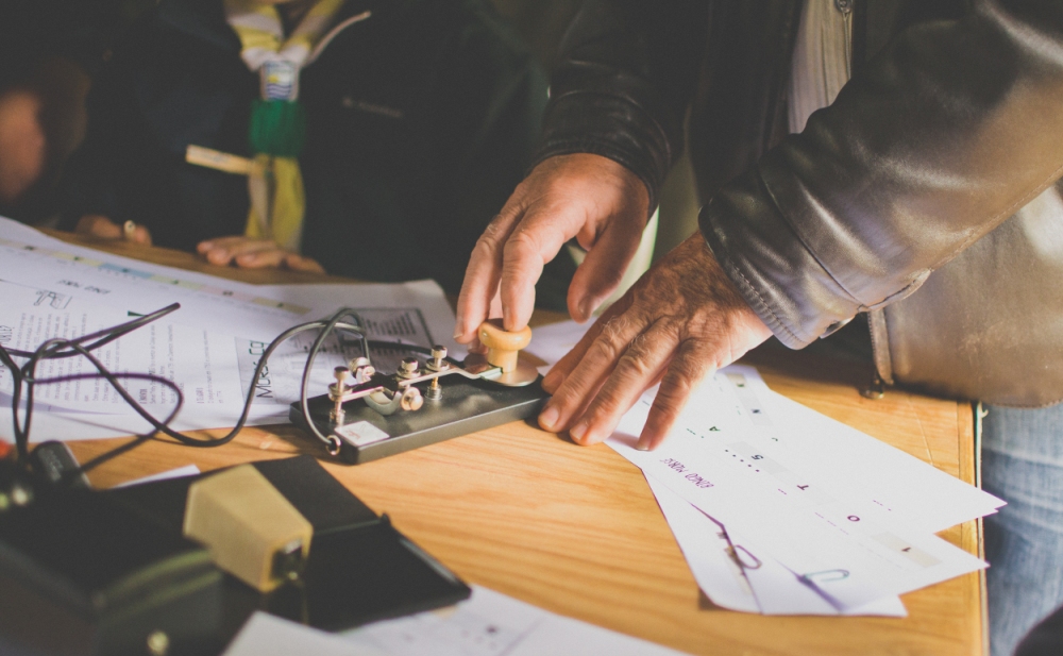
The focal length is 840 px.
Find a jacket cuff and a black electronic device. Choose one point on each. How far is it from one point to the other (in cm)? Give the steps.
Jacket cuff: at (774, 264), depth ≈ 55.6 cm
Black electronic device: at (336, 552), depth ≈ 39.7 cm
Offset in the image plane ≈ 29.2 cm
Depth offset = 55.6 - 39.7 = 15.9 cm
Total distance = sqrt(offset in the image plane^2 + depth offset^2) = sqrt(29.2^2 + 15.9^2) = 33.2 cm
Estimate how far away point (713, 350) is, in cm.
55.5
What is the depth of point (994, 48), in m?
0.505
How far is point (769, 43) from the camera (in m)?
0.712
